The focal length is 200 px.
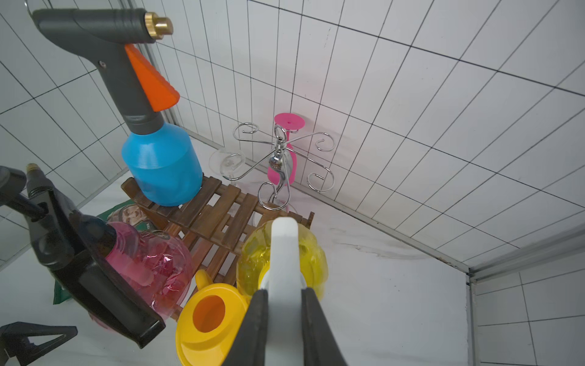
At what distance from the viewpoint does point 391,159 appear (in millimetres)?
513

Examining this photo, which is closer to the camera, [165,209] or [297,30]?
[165,209]

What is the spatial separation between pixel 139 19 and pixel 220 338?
33.2 centimetres

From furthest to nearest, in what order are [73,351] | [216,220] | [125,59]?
[73,351] → [216,220] → [125,59]

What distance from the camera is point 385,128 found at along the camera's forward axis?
46.8cm

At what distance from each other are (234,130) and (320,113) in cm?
36.1

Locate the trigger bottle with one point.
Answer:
(248, 266)

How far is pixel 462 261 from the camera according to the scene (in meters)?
0.61

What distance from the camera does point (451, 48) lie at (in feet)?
1.09

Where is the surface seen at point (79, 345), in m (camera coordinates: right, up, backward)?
(-0.448, -0.329, -0.443)

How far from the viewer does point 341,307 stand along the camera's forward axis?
532 millimetres

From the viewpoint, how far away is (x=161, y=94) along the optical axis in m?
0.24

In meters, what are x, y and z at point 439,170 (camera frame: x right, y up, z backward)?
(0.348, 0.028, -0.461)

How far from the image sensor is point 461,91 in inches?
13.93

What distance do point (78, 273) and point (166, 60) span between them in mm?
710

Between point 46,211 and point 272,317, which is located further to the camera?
point 46,211

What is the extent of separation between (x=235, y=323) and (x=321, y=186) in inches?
20.21

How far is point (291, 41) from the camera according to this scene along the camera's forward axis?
0.47 m
